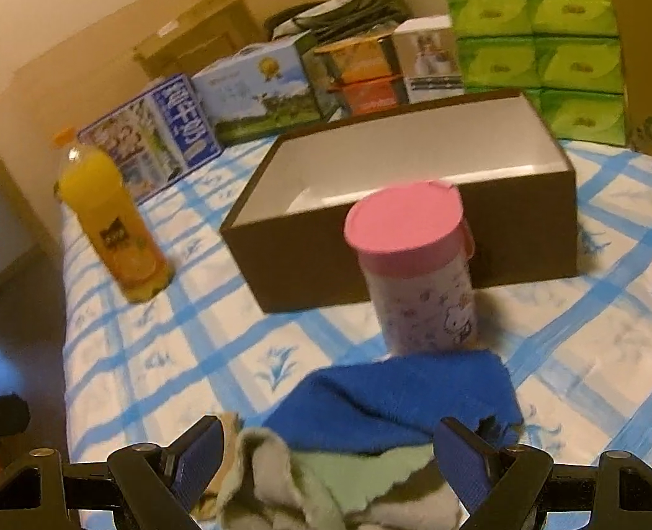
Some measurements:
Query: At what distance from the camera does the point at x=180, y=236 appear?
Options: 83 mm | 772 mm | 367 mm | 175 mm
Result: 772 mm
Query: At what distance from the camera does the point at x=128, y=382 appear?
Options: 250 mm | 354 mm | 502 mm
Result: 502 mm
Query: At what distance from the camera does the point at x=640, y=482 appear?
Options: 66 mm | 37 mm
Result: 66 mm
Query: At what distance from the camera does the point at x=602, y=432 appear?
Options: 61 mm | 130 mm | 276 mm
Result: 276 mm
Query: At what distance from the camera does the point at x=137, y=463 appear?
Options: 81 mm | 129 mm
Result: 81 mm
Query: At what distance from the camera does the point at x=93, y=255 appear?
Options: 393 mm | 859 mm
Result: 859 mm
